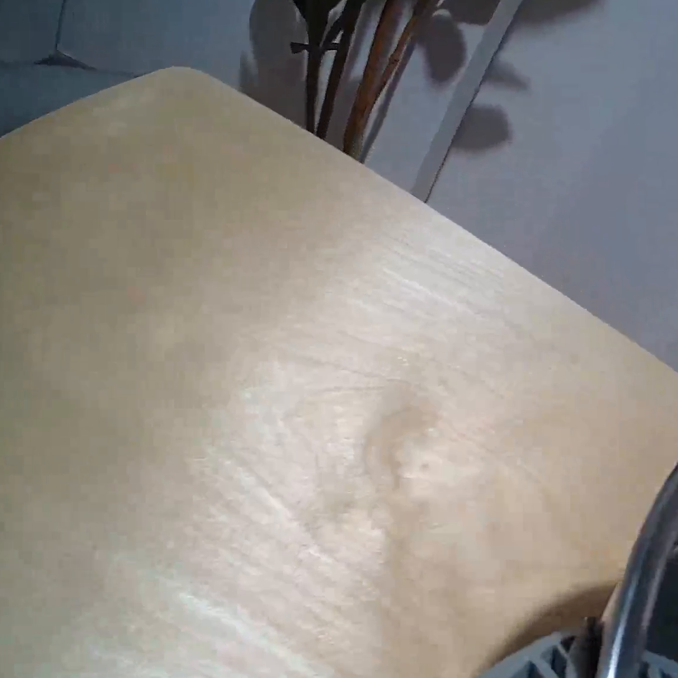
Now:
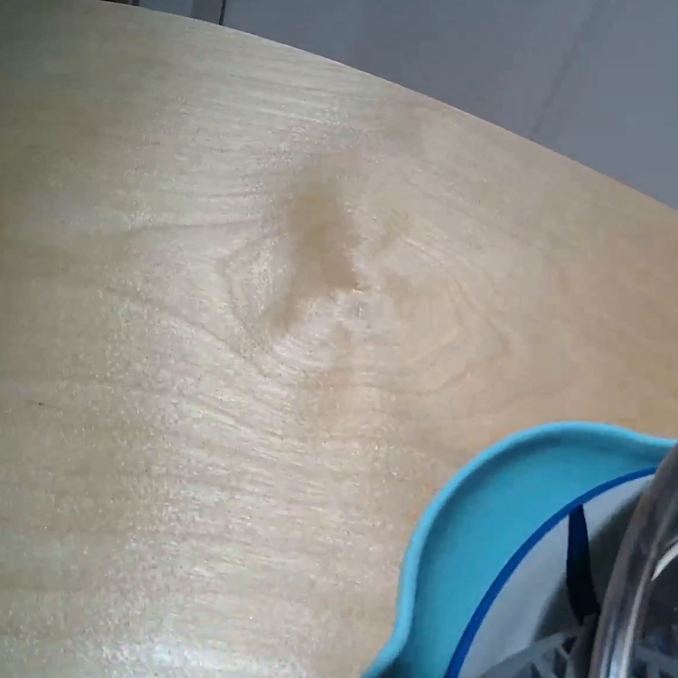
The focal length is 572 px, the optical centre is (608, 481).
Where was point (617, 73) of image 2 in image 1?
out of view
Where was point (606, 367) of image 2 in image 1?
out of view
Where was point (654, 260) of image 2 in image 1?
out of view
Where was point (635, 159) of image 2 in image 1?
out of view
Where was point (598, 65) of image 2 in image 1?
out of view
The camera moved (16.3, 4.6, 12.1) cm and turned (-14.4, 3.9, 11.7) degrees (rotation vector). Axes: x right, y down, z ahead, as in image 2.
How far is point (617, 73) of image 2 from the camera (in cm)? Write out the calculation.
In image 1: out of view, so can't triangulate
Depth ~ 114.6 cm
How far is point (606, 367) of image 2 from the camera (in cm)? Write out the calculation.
In image 1: out of view, so can't triangulate
Depth ~ 25.7 cm
